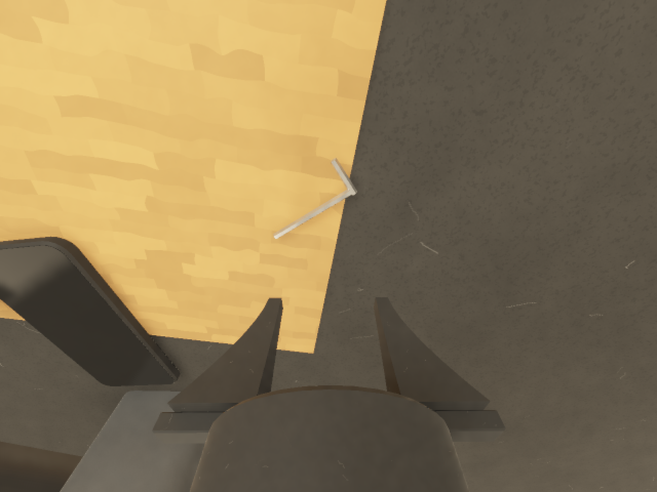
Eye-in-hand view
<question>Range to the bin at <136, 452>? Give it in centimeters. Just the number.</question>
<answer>21.2</answer>
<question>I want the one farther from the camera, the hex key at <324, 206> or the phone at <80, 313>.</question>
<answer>phone</answer>
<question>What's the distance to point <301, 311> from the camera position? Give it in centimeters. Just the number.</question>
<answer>18.0</answer>
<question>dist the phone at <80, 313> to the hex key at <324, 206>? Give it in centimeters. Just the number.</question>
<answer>19.0</answer>
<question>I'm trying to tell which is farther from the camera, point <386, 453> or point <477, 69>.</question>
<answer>point <477, 69></answer>
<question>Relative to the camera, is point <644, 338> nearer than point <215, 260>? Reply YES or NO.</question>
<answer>NO.</answer>
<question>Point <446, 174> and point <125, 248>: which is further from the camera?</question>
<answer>point <125, 248></answer>
